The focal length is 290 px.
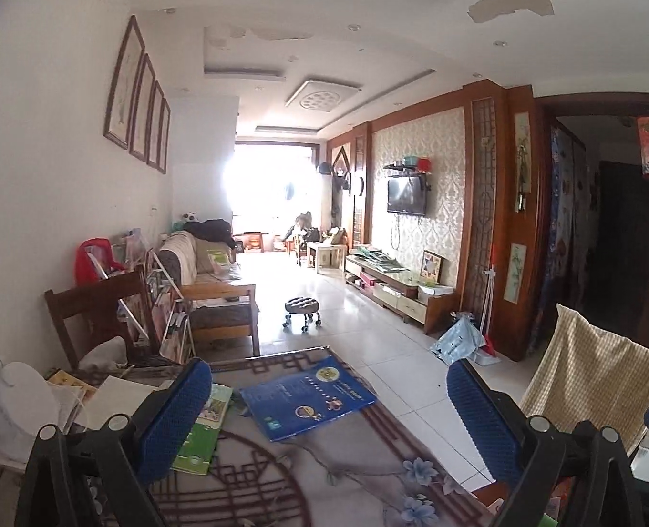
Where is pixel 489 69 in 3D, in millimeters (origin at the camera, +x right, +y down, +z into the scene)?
(1257, -1535, 1635)

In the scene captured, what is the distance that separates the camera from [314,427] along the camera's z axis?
0.50 m

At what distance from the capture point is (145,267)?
1487 millimetres

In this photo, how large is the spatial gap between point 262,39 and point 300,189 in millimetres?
3791

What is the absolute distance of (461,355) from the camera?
2.06 m

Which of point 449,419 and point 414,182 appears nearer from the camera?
point 449,419

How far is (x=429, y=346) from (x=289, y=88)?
9.980ft

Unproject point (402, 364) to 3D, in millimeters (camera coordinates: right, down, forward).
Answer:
(590, 764, 2078)

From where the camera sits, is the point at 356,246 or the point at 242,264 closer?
the point at 356,246

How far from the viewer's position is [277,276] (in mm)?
4437

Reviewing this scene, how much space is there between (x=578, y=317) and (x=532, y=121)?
1990 millimetres

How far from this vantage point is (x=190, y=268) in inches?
94.40

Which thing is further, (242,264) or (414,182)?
(242,264)

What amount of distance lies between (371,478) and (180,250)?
6.933 ft

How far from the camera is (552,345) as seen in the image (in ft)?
1.82

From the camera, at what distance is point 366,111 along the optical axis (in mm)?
3519

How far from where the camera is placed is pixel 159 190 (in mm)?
2555
